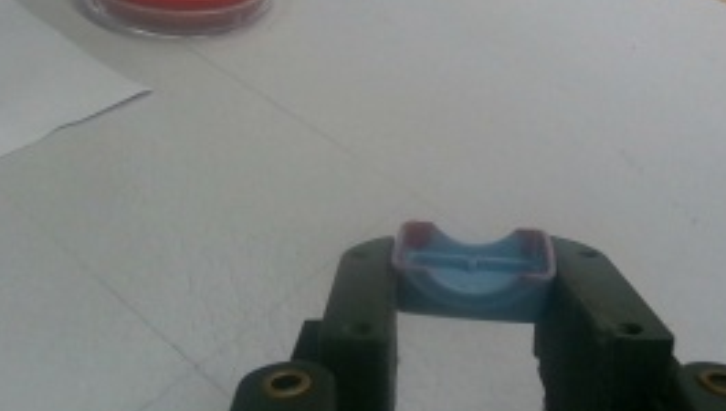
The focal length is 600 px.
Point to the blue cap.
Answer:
(472, 272)

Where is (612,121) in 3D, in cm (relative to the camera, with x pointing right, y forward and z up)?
(10.8, 25.3, 3.6)

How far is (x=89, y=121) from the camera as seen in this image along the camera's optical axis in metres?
0.208

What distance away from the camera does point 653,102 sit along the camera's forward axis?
269 mm

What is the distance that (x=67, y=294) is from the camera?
0.520ft

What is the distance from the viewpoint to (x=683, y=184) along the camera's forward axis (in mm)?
227

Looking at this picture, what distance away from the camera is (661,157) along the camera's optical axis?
23.8 cm

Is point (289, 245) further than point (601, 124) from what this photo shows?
No

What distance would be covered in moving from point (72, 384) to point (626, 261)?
0.165 m

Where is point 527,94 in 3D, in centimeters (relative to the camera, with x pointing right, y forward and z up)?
(7.2, 25.9, 4.8)

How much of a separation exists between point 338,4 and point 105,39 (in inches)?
4.09

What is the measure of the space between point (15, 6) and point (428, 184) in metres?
0.179

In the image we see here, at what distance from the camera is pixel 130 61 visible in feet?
0.773

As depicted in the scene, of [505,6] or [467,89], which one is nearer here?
[467,89]

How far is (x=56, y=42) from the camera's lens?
237mm

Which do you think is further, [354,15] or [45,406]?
[354,15]

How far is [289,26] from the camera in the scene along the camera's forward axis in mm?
271

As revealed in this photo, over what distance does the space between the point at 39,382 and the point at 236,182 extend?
82mm
